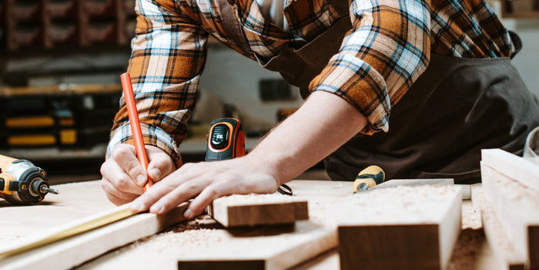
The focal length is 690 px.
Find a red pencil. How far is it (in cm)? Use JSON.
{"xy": [135, 123], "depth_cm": 105.2}
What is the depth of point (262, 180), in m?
0.876
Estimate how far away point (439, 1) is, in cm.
116.1
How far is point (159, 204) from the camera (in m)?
0.830
